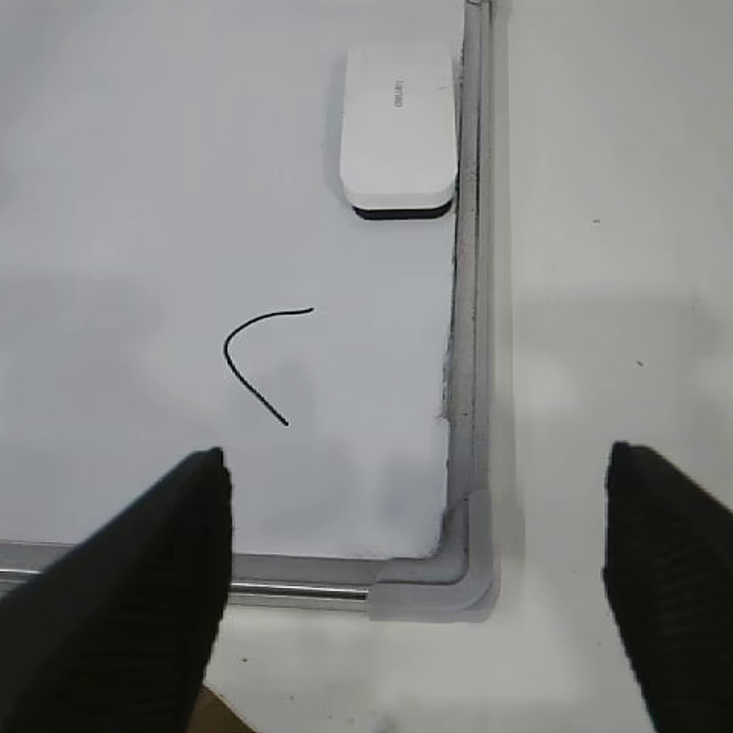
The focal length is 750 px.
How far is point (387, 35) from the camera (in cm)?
49.7
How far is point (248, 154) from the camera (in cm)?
43.3
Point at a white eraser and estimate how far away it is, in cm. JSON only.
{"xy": [399, 156], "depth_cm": 39.3}
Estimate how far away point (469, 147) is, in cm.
43.3
